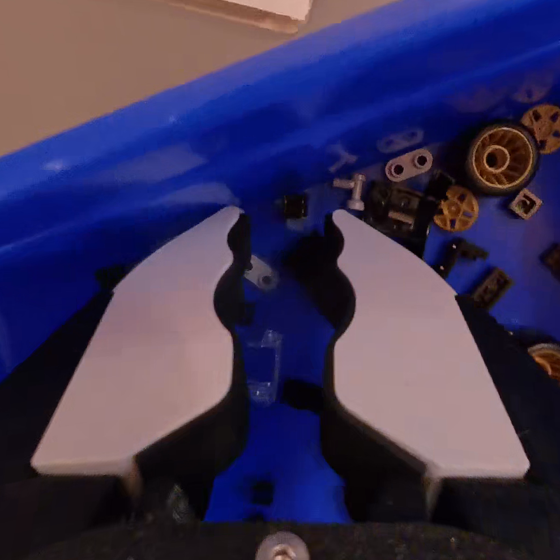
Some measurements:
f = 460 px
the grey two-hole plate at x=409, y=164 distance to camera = 14.6 cm
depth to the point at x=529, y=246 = 15.2 cm
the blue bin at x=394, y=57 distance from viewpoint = 5.6 cm
